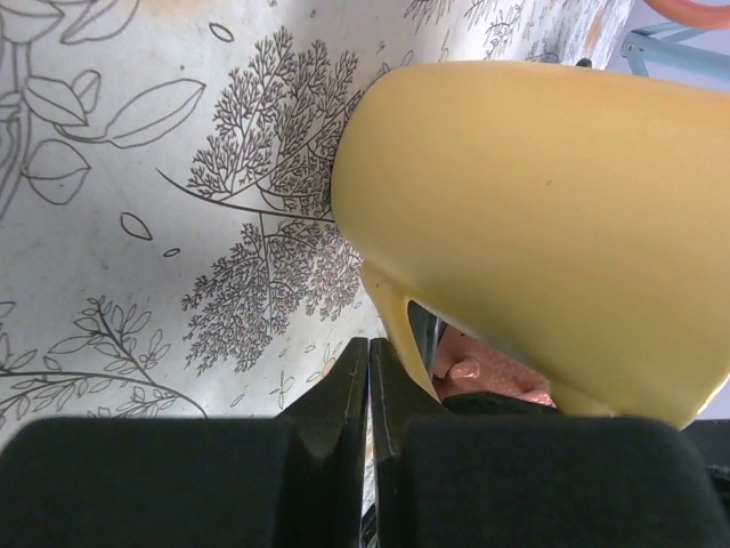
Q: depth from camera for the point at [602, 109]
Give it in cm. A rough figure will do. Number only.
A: 11
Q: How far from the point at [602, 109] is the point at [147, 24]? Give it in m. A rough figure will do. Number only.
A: 0.09
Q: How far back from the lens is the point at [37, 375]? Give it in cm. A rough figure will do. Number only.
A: 8
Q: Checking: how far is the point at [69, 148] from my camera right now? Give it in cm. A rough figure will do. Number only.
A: 7
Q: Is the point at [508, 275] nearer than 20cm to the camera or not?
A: yes
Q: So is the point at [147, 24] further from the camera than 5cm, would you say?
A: yes
